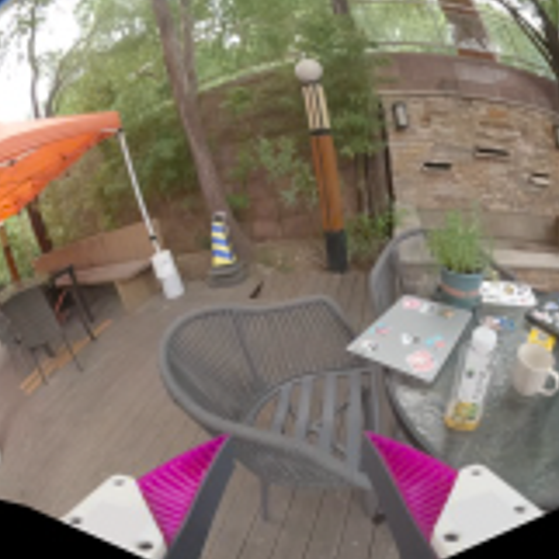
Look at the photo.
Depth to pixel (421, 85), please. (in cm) 271 centimeters.
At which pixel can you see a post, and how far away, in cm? (328, 157), 274 centimeters
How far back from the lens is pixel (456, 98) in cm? 259 centimeters.
